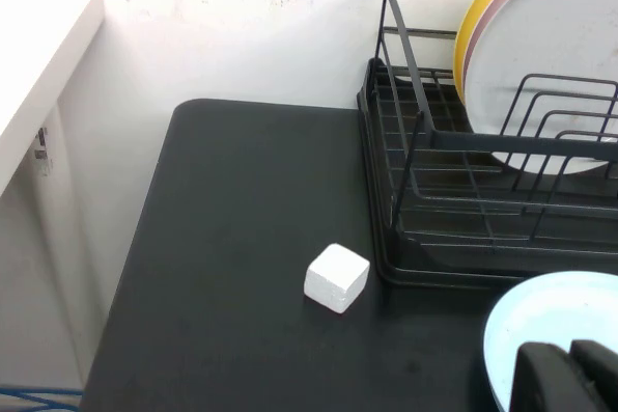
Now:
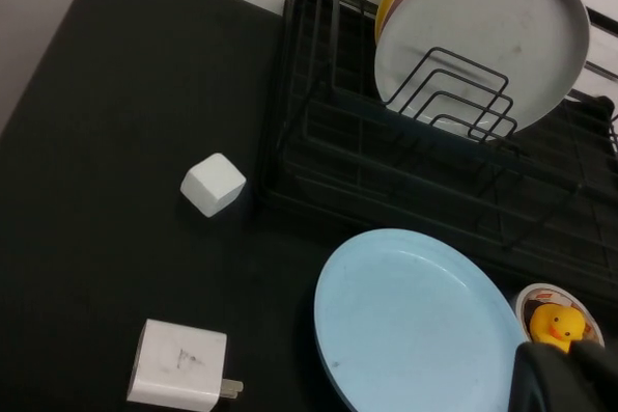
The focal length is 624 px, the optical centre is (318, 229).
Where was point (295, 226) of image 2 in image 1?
[435, 300]
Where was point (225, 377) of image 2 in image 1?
out of view
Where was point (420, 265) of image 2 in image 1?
[593, 306]
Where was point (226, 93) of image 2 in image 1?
[324, 190]
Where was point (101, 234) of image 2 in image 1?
[236, 357]
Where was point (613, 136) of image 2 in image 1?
out of view
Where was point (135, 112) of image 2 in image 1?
[241, 231]
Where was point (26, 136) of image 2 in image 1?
[143, 280]
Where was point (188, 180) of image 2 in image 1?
[310, 278]
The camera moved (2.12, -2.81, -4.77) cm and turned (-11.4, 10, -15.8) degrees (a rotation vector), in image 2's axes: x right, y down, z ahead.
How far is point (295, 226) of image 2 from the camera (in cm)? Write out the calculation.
Match in image 1: (435, 300)
Lens distortion: small
Without the rotation = (435, 300) rotated by (11.4, -10, 15.8) degrees = (319, 190)
Parallax in y = 190 - 226 = -36 px
Pixels from centre = 190 - 229 = -39 px
Depth = (focal length * move down - pixels from centre * move ahead) / parallax = (624 * (-2.81) - (-39) * (-4.77)) / (-36) = (-1753.44 - 186.03) / (-36) = -1939.47 / (-36) = 53.9 cm
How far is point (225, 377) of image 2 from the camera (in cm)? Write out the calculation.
Match in image 1: out of view, so can't triangulate
Estimated depth: about 43.2 cm
